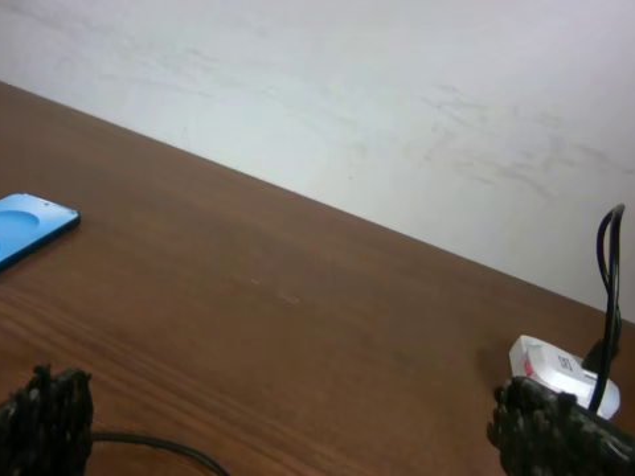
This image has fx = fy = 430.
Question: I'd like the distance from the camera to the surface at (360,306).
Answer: about 0.445 m

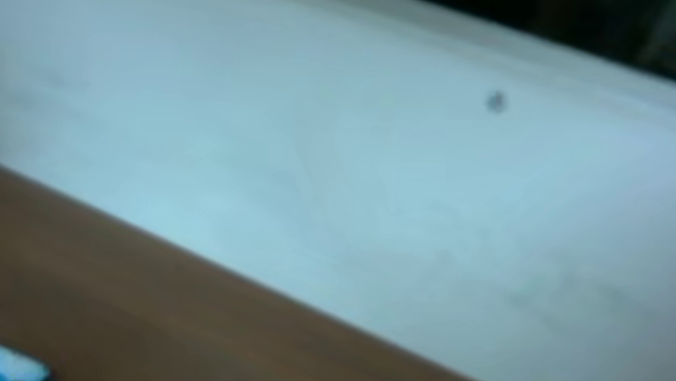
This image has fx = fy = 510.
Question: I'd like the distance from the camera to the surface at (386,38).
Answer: about 0.543 m

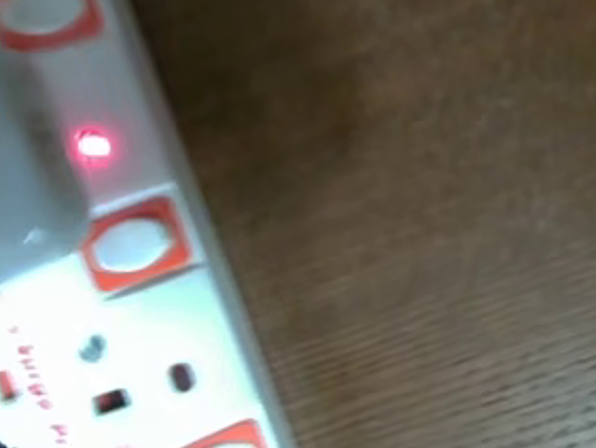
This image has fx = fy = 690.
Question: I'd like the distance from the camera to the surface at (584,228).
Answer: about 0.169 m

